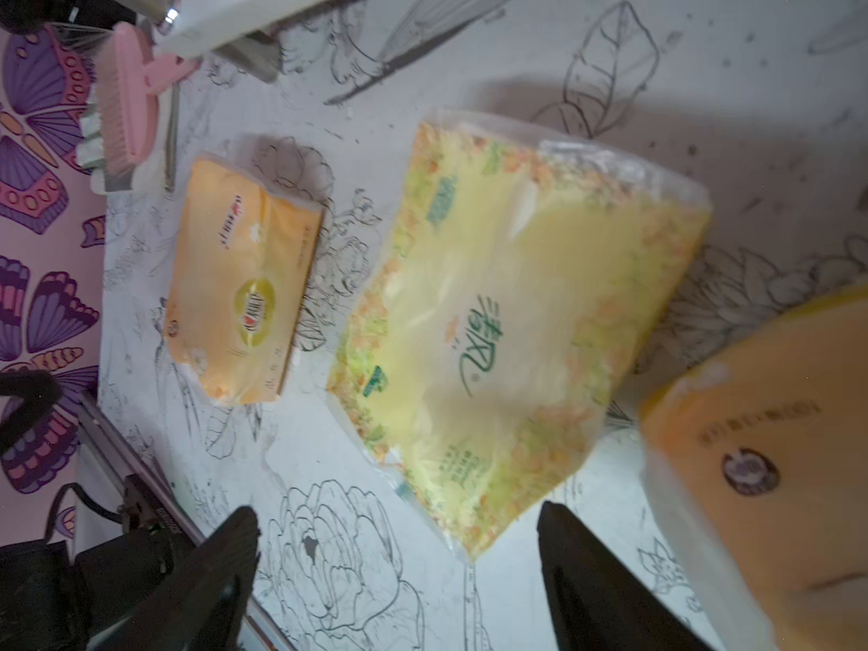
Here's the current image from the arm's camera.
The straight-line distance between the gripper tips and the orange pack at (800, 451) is 92 mm.
